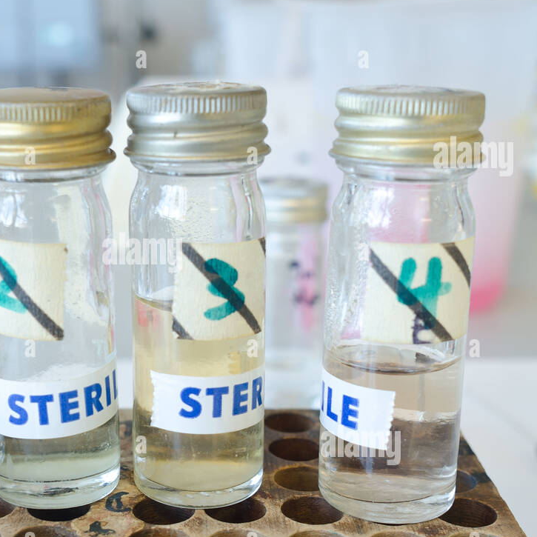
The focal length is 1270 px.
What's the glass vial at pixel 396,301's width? 0.028 m
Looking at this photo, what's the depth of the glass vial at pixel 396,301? 0.251 m
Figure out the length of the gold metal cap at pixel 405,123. 0.027 m
